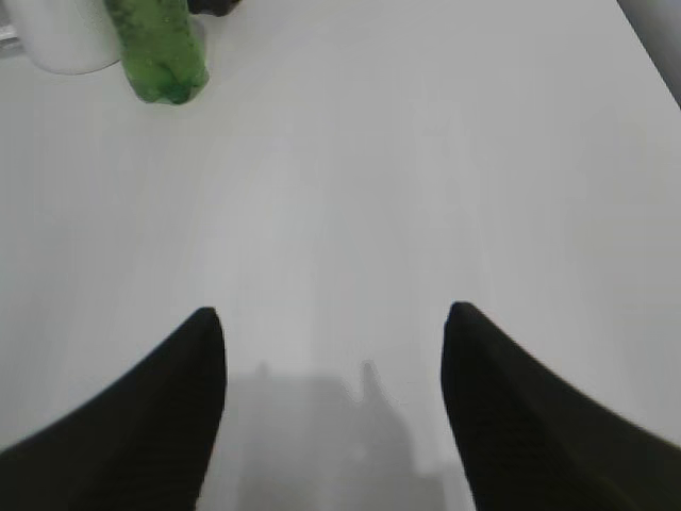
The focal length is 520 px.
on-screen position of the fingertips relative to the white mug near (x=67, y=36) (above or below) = below
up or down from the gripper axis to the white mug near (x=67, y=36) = up
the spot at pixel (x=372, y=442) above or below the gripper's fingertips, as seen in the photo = below
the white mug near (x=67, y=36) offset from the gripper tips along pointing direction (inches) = 13
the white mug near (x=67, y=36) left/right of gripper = left
